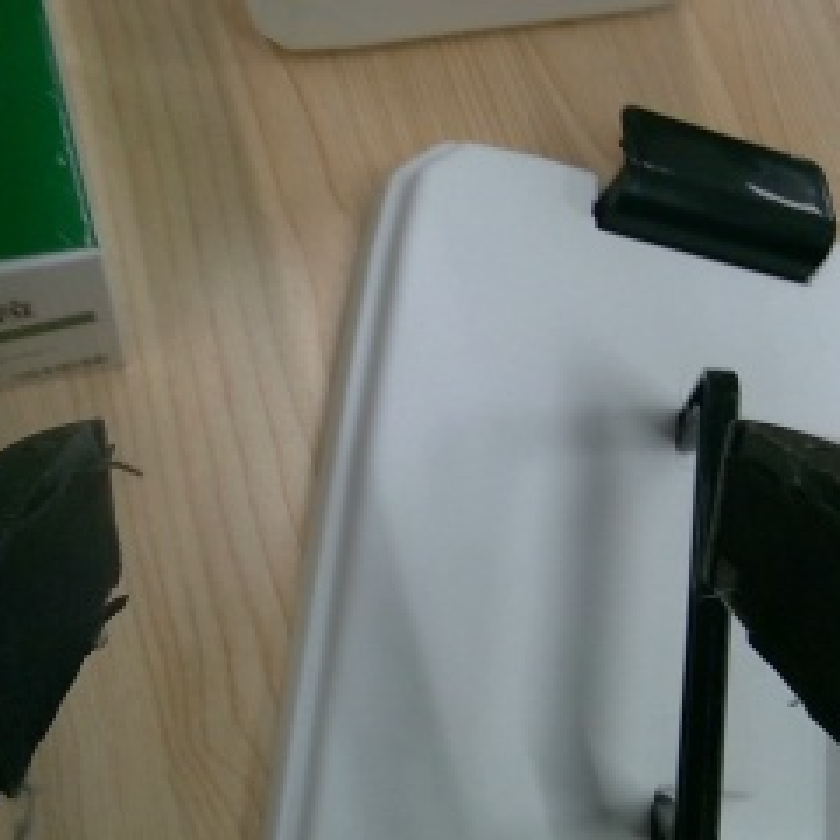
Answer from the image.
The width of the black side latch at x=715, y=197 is 3 cm.
